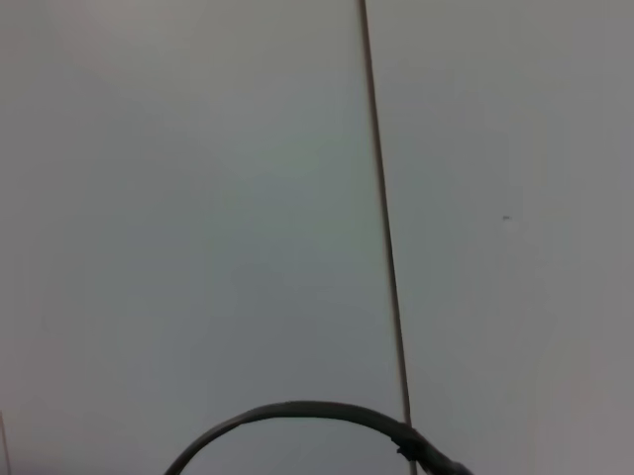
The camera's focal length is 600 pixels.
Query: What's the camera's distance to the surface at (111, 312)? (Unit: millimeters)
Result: Maybe 508 mm.
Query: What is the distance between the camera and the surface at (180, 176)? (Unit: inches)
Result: 18.1 in.
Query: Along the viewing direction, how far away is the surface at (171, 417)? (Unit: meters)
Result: Depth: 0.488 m.
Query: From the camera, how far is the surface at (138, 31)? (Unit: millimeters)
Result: About 464 mm.
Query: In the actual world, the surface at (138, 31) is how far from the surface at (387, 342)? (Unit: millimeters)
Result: My estimate is 301 mm.
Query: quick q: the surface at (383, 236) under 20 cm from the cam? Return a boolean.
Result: False
